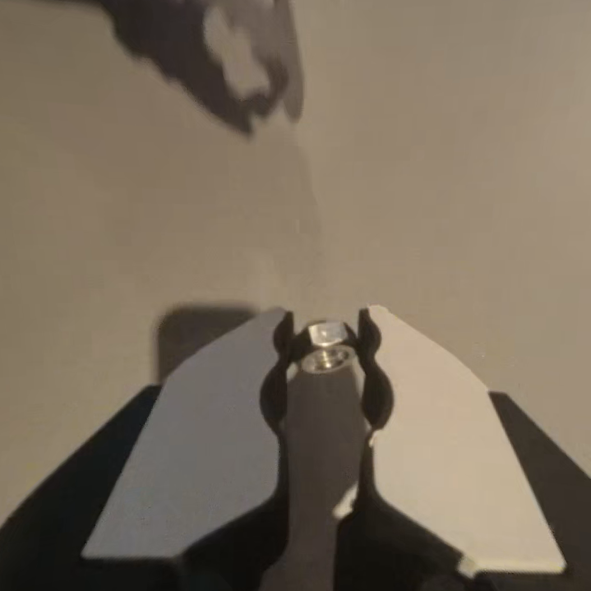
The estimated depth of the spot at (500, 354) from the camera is 0.214m.
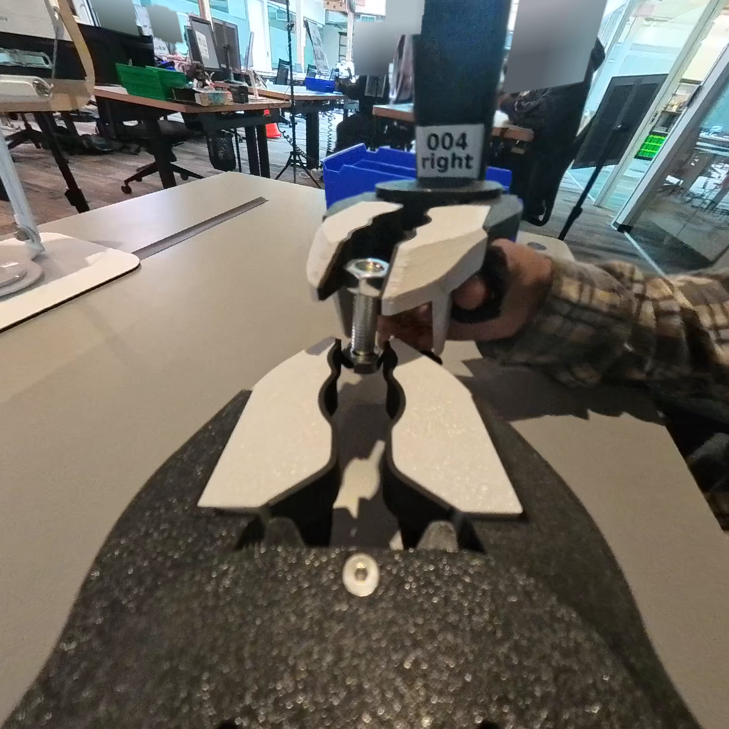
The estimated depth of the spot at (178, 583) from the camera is 0.048m.
